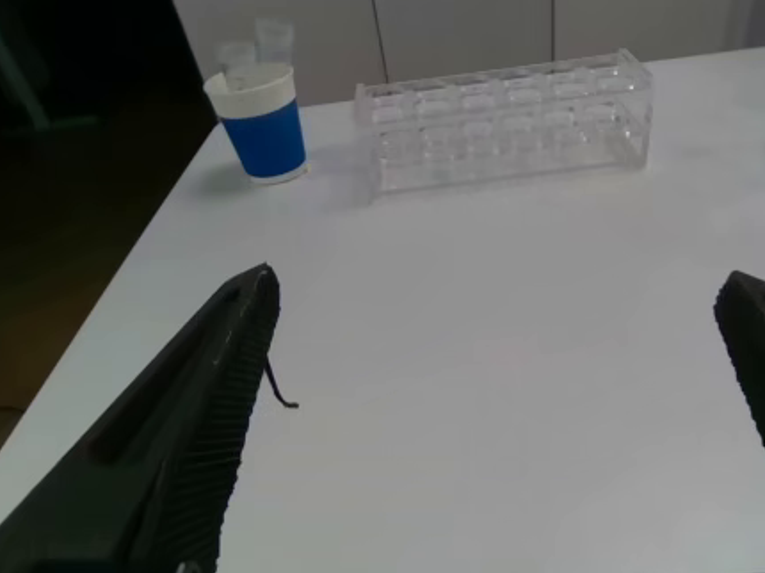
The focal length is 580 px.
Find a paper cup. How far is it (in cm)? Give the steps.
Location: (258, 111)
Endpoints: (250, 89), (264, 183)
Size in the image = sqrt((264 - 250)^2 + (183 - 89)^2) = 95 px
True size: about 8.6 cm
Depth = focal length * true size / size in the image = 580 * 8.6 / 95 = 52.5 cm
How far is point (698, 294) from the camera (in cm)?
36.0
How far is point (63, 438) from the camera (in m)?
0.33
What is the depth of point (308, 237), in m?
0.46
